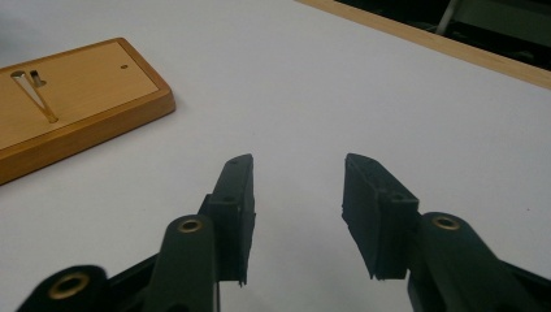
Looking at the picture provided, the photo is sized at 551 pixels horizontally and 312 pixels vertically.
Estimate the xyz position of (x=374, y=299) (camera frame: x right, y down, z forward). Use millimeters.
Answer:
(56, 81, 159)

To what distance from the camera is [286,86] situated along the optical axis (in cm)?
28.4

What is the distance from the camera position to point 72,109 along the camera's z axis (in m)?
0.22

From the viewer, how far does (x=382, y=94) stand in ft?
0.94

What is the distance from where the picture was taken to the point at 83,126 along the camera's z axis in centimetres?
20.6

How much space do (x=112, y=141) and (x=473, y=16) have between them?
2.06m

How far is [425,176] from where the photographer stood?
0.725ft

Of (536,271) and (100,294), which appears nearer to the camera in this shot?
(100,294)

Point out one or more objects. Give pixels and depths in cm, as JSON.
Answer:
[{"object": "board", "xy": [72, 98], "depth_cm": 22.5}]

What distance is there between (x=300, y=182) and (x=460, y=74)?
252 millimetres

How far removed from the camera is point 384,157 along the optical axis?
9.06 inches

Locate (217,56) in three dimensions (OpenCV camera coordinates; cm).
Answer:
(-6.3, -11.0, 31.2)

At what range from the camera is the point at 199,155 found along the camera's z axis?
220 mm

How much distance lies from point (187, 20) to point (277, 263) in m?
0.33

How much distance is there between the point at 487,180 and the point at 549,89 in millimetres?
198

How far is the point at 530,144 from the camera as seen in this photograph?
0.25m

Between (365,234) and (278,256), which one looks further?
(278,256)

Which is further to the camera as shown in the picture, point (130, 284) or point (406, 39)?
point (406, 39)
